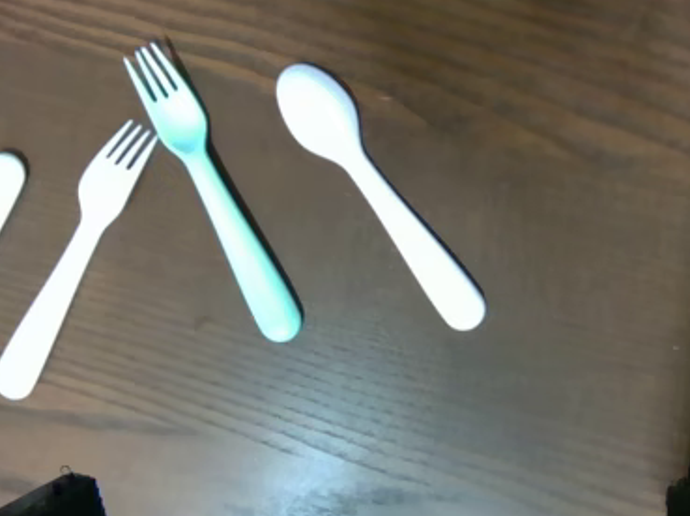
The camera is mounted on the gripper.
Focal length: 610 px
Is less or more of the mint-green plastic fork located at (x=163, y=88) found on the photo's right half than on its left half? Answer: less
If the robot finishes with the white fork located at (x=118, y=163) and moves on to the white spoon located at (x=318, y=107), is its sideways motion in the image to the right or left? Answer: right
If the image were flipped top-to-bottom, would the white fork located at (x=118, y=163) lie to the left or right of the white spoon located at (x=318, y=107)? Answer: left
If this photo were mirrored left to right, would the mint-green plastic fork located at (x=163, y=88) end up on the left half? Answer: no
